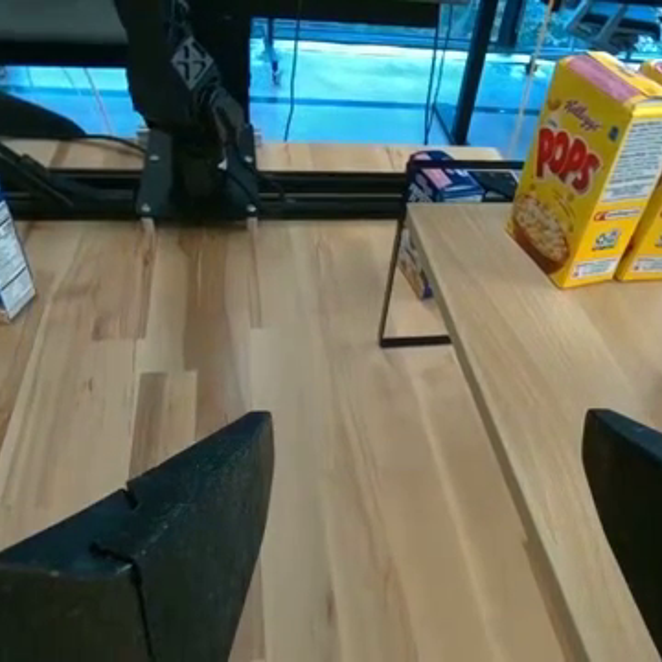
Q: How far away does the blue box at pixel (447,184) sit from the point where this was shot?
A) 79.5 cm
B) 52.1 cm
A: B)
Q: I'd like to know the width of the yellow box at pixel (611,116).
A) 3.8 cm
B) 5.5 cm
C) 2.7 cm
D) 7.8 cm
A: D)
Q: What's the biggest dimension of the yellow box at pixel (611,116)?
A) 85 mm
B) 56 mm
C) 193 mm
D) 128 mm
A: D)
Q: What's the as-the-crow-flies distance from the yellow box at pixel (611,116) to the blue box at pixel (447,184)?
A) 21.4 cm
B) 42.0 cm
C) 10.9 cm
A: A)
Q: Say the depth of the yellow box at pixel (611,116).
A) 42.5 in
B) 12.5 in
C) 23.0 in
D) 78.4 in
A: B)
